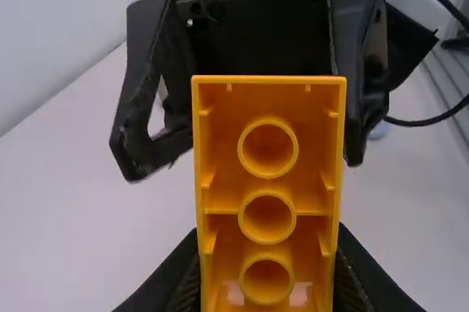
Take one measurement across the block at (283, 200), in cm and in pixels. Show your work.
Physical size ≈ 3.3 cm
Opposite edges: (196, 200), (340, 200)
Apparent size = 340 - 196 = 144 px
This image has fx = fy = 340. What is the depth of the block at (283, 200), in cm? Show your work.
Distance = focal length · physical size / apparent size = 340 · 3.3 / 144 = 7.8 cm
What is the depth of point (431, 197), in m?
0.441
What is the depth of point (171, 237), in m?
0.364
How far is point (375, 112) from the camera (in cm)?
12.4
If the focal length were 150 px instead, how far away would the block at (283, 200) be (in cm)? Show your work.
Distance = focal length · physical size / apparent size = 150 · 3.3 / 144 = 3.4 cm
